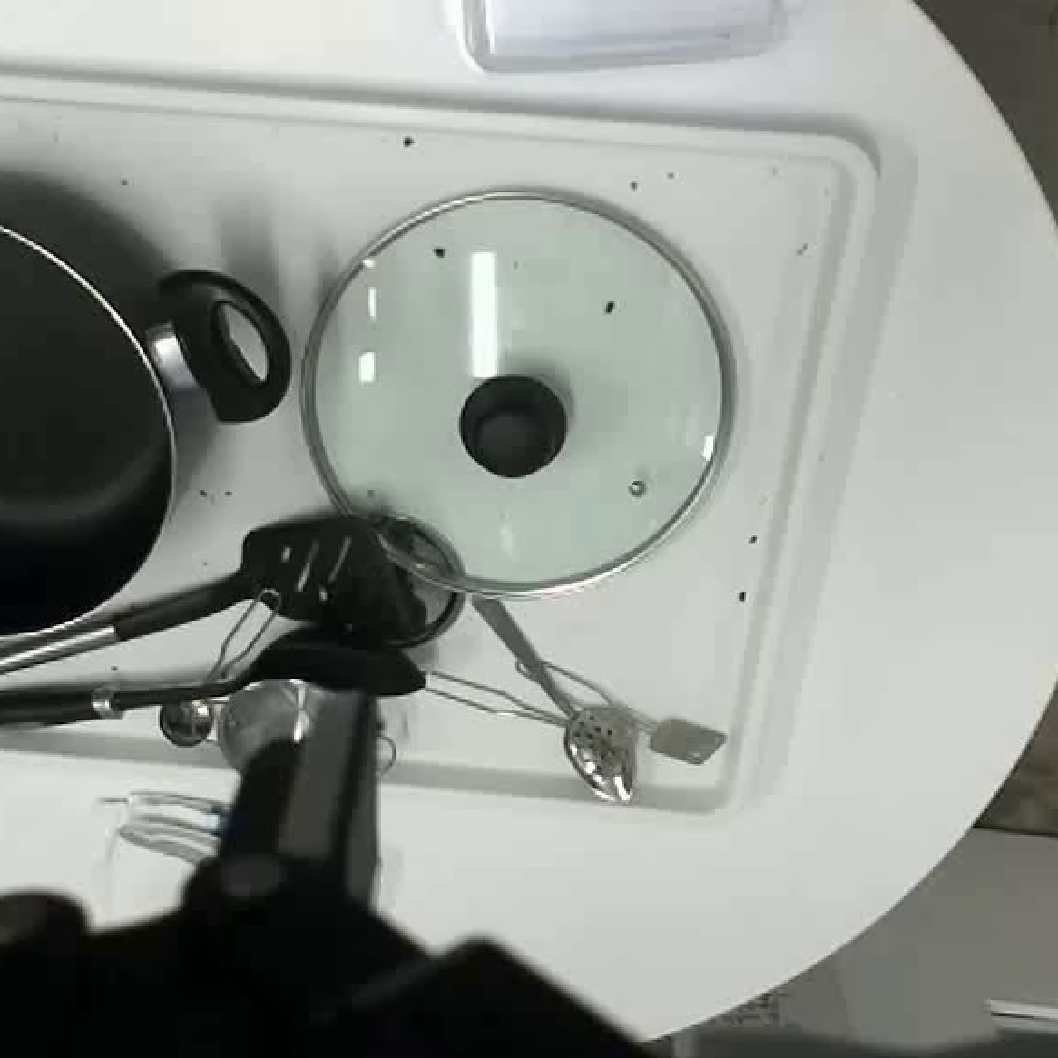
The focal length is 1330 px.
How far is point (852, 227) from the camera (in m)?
0.701
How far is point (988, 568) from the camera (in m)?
0.800
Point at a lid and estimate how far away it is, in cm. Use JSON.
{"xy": [519, 362], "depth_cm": 75.7}
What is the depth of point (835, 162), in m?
0.687
